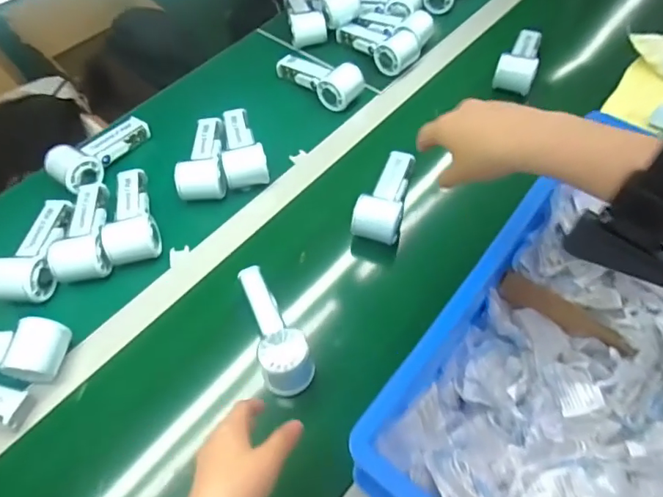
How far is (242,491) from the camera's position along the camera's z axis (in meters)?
0.333

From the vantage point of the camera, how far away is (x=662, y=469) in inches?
16.43

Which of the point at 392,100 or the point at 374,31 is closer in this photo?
the point at 392,100

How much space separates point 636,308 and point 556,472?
19.7 centimetres

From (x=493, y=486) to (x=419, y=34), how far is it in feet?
2.269

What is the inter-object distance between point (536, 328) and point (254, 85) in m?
0.592

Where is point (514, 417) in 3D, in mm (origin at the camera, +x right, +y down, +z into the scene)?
(183, 169, 499)

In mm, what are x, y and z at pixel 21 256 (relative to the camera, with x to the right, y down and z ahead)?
(-384, 10, 618)

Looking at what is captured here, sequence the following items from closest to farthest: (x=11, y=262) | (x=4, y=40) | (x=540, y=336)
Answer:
1. (x=540, y=336)
2. (x=11, y=262)
3. (x=4, y=40)

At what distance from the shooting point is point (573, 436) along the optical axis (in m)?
0.459

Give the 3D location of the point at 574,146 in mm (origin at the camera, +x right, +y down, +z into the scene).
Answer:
(150, -63, 306)

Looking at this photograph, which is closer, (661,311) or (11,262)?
(661,311)

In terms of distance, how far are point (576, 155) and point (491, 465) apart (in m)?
0.310

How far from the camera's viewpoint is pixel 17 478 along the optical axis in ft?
2.029

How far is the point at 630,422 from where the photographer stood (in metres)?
0.463

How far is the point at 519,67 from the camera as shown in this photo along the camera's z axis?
78.4 centimetres

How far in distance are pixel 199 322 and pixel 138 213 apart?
0.168 metres

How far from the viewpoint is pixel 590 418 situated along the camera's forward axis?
0.450m

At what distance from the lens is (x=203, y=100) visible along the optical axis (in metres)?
0.829

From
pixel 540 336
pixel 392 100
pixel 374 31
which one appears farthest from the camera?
pixel 374 31

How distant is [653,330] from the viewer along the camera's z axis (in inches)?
19.26

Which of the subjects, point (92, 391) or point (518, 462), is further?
point (92, 391)

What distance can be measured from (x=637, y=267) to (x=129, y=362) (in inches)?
22.73
